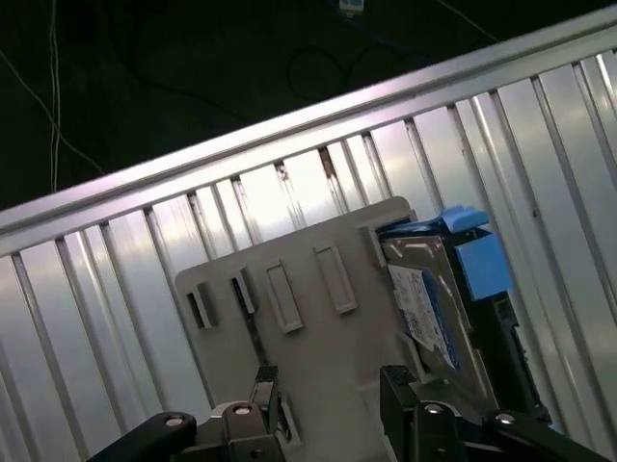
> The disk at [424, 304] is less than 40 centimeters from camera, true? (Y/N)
Y
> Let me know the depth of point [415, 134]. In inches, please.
13.3 inches
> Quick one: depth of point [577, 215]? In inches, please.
13.2 inches
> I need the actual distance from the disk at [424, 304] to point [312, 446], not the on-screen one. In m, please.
0.173 meters
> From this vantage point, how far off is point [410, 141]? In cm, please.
33.3 centimeters
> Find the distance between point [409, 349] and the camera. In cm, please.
28.7 centimeters
